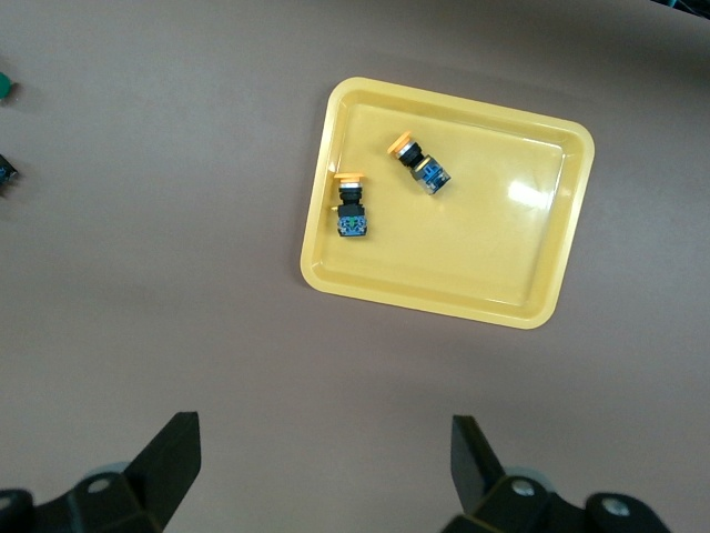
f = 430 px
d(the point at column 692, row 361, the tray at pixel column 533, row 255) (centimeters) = 27.6
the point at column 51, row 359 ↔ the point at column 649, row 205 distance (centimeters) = 83.0
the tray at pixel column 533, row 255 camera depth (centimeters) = 56.8
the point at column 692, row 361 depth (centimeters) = 59.1
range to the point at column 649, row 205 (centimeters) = 56.1
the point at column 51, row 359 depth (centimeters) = 58.1
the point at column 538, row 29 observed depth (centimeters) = 52.9
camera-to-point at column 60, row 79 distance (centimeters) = 53.1
